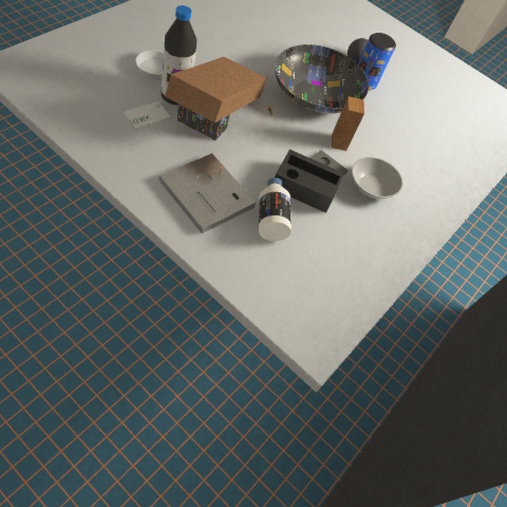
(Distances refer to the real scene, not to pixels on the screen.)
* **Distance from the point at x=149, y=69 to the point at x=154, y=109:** 13.2 cm
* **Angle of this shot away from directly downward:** 36°
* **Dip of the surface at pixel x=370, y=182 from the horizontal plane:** 0°
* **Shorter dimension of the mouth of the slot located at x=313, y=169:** 2.7 cm
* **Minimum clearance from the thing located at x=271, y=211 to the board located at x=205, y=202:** 0.7 cm
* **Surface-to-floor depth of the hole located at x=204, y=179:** 0.4 cm
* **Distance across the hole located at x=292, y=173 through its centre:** 2.6 cm
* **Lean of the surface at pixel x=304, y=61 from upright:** 51°
